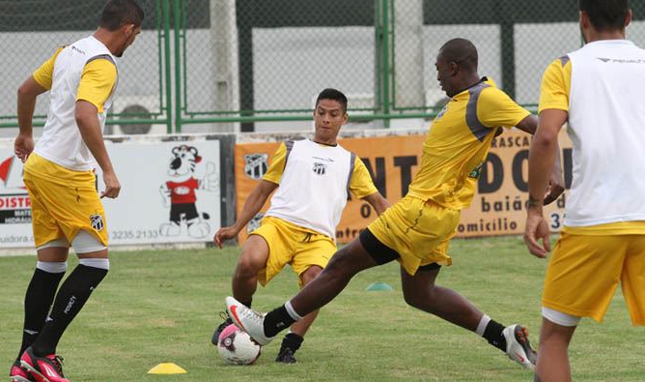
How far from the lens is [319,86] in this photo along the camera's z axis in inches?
1140

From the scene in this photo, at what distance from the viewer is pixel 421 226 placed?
11.9 meters

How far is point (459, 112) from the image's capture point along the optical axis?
12.0 metres

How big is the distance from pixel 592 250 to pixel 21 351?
4514 millimetres

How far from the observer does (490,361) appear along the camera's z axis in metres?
13.1

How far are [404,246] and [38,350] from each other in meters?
2.02

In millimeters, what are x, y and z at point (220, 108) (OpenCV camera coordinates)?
(-1295, -1043, 28527)

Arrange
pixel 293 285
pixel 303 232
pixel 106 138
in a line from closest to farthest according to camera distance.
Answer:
pixel 303 232 < pixel 293 285 < pixel 106 138

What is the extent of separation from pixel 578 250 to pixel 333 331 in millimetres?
7075

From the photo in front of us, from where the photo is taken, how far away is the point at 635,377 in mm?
11811

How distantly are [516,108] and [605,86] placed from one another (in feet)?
9.74

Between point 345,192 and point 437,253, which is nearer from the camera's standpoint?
point 437,253

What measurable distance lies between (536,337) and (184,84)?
13782mm

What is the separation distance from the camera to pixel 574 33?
30.7m

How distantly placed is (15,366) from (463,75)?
285 centimetres

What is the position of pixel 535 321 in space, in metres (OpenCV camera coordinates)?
(1.53, 0.93, 16.10)

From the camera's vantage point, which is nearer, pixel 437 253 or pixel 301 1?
pixel 437 253

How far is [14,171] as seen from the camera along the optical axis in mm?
25764

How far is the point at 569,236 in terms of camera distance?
8684 millimetres

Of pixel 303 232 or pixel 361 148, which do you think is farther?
pixel 361 148

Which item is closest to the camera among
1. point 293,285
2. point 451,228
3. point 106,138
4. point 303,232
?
point 451,228

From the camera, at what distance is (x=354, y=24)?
29242 mm

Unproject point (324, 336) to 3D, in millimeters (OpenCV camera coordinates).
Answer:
(16, 975, 15115)
